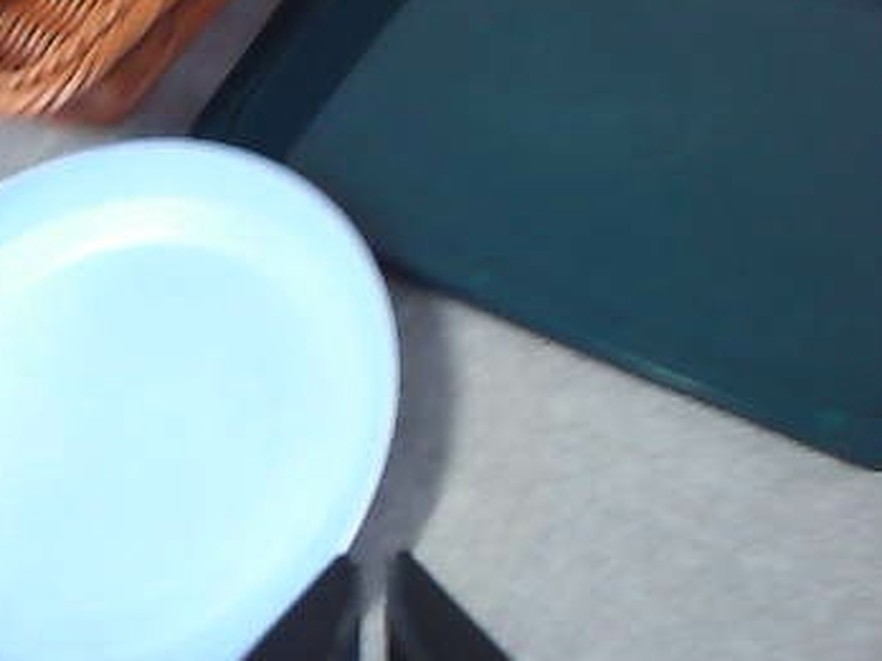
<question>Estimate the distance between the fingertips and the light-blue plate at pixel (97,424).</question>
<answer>26.6 cm</answer>
